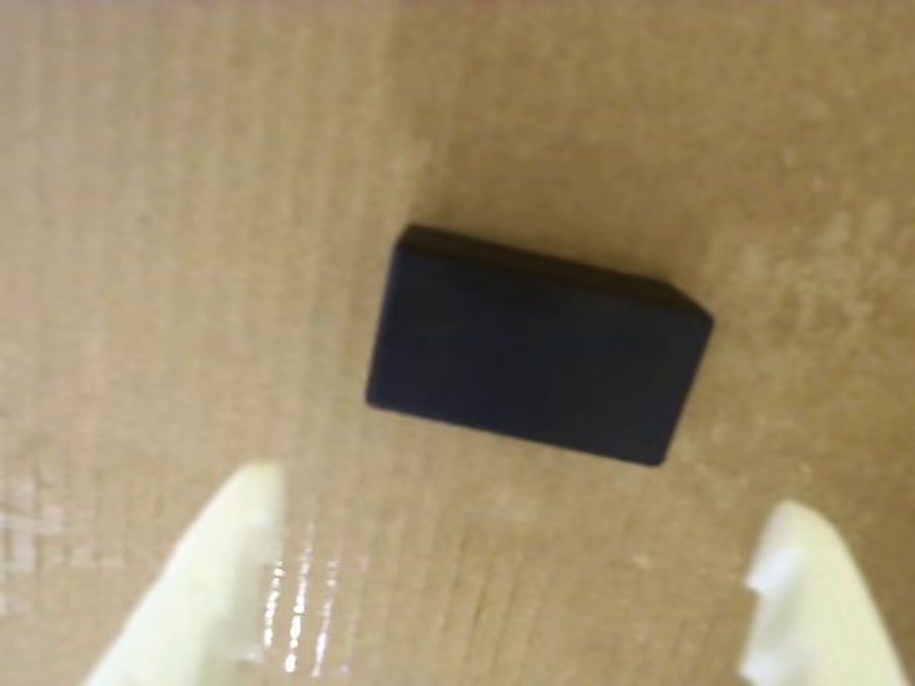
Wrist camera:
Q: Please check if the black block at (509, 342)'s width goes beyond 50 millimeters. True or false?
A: false
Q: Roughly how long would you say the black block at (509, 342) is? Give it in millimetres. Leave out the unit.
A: 36
